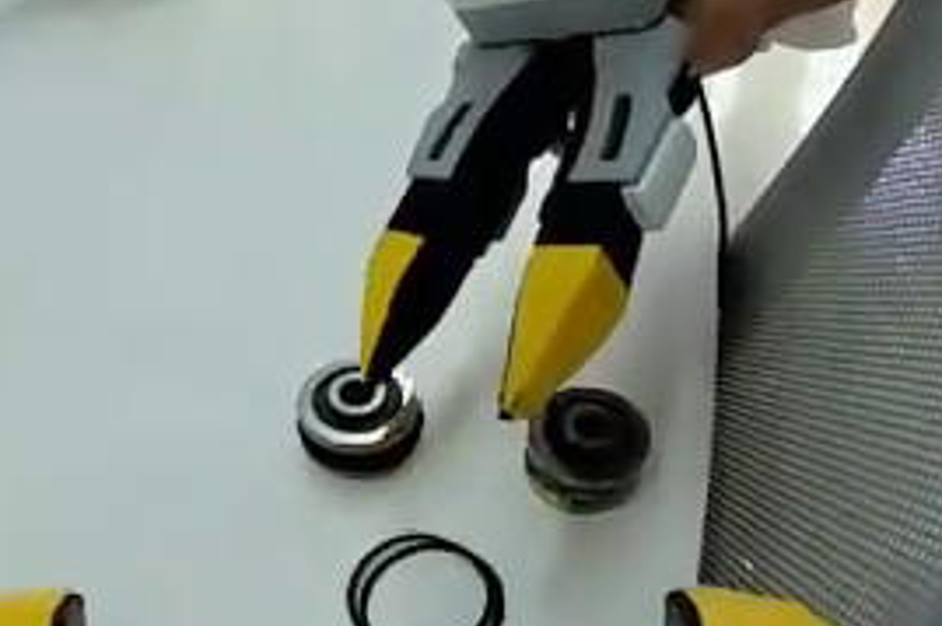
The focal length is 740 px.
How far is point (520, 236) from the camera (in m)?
0.36
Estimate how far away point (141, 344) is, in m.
0.31
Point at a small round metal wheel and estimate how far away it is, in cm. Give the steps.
Location: (358, 424)
Endpoints: (299, 417), (421, 417)
Apparent span = 421 − 299 = 122 px
Physical span ≈ 4.2 cm
Depth = focal length × physical span ÷ apparent span = 740 × 4.2 ÷ 122 = 25.5 cm
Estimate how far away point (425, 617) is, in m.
0.21
